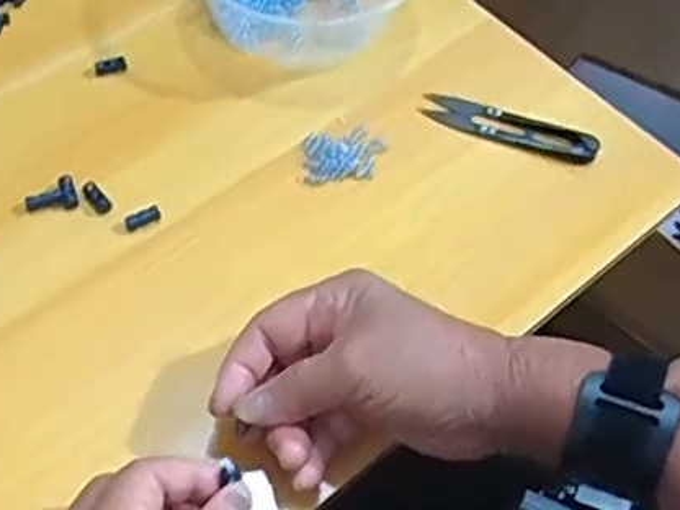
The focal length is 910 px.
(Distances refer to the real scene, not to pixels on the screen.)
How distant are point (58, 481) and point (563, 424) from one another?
219 millimetres

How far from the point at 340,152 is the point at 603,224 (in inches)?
6.06

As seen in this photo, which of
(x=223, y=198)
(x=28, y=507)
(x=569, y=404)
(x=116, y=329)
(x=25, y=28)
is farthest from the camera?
(x=25, y=28)

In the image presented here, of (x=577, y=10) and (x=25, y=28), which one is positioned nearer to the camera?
(x=25, y=28)

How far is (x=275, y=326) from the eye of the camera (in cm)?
40.6

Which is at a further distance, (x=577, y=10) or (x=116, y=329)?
(x=577, y=10)

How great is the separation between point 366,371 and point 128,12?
306 millimetres

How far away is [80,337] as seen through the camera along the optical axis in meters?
0.440

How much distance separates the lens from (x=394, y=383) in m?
0.366

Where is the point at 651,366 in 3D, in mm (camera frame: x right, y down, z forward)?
(121, 43, 360)

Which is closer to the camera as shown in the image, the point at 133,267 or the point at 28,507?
the point at 28,507

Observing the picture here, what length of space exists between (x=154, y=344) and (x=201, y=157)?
11.9 centimetres

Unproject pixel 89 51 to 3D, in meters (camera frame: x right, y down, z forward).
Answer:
(-0.150, -0.121, 0.540)

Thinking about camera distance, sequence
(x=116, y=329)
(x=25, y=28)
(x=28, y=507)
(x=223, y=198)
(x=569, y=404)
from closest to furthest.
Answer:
(x=569, y=404), (x=28, y=507), (x=116, y=329), (x=223, y=198), (x=25, y=28)

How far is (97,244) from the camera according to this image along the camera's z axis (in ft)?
1.540

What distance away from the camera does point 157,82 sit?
0.532 metres

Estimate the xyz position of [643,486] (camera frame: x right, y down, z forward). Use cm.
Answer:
(11.3, 8.7, 34.8)

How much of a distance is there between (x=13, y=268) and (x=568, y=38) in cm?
108.0

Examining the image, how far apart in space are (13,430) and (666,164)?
0.383 meters

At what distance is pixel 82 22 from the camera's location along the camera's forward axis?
0.551 meters

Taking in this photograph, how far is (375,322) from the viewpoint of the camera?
0.380 metres

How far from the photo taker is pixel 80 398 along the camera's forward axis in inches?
16.61

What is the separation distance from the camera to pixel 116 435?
1.363 feet
